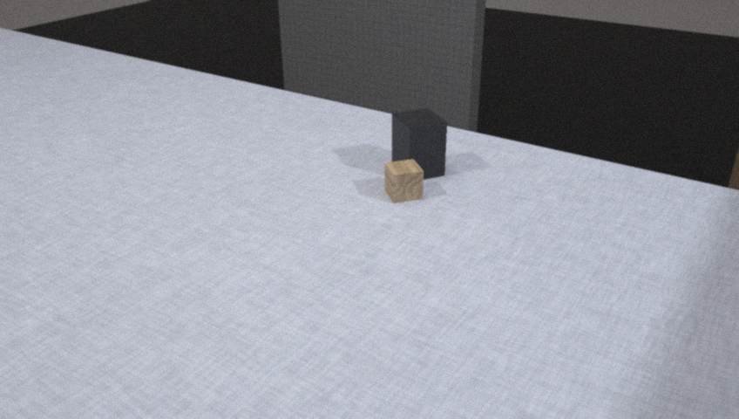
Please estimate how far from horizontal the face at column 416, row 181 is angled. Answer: 90°
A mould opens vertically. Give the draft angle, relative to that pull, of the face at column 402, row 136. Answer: 0°
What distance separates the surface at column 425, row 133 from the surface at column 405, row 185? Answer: 0.06 meters
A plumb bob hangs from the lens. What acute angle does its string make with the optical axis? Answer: 62°
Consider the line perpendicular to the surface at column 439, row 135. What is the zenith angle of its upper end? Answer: 90°
